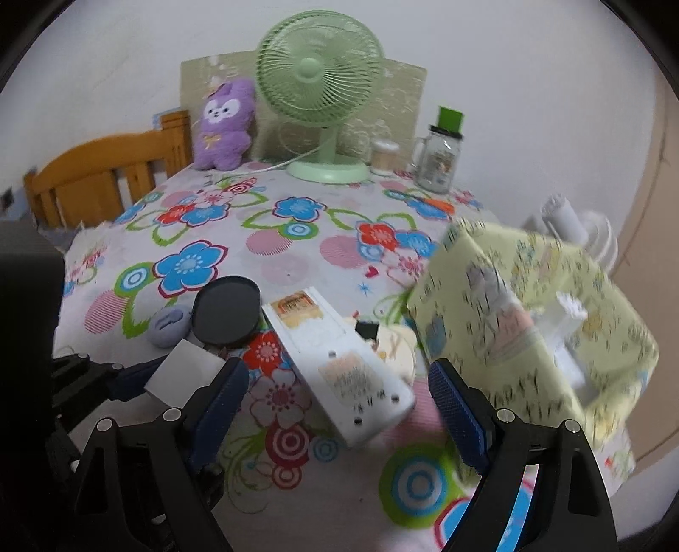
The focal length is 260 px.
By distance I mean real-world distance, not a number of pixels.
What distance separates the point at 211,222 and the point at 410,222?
0.917 ft

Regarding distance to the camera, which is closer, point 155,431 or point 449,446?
point 155,431

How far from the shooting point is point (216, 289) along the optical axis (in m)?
0.202

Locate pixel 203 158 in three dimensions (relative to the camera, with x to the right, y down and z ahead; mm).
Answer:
(-290, -286, 460)

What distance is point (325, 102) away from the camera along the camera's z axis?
1.082 ft

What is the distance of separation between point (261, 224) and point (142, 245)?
163 millimetres

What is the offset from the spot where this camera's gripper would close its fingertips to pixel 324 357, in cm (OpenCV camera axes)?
(-0.8, 0.2, 1.8)

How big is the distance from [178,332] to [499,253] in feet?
0.837

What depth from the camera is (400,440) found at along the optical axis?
5.60 inches

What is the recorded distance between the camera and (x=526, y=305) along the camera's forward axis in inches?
8.37

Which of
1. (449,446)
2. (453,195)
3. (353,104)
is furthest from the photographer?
(453,195)

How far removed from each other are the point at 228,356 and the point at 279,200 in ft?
0.891

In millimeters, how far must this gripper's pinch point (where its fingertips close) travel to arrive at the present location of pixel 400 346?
63

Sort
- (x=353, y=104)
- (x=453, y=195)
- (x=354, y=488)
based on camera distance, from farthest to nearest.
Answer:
(x=453, y=195) > (x=353, y=104) > (x=354, y=488)

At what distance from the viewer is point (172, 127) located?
0.448m

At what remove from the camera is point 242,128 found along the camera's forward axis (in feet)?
1.486

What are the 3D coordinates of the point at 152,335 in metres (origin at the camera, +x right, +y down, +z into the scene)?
(-0.146, 0.035, 0.167)

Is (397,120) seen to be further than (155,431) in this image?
Yes

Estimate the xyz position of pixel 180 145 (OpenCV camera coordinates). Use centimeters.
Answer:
(-38.3, -35.8, 48.4)

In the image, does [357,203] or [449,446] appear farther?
[357,203]

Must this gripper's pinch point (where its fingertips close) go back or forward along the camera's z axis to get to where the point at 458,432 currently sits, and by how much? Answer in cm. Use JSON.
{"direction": "back", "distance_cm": 5.2}

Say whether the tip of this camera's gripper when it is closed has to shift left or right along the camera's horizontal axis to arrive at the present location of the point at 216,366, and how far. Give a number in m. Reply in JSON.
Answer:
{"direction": "left", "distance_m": 0.073}

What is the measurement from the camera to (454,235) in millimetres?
150

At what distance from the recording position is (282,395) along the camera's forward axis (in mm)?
159

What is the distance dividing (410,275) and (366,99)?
293 mm

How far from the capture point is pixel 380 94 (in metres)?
0.471

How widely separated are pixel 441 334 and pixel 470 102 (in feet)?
2.060
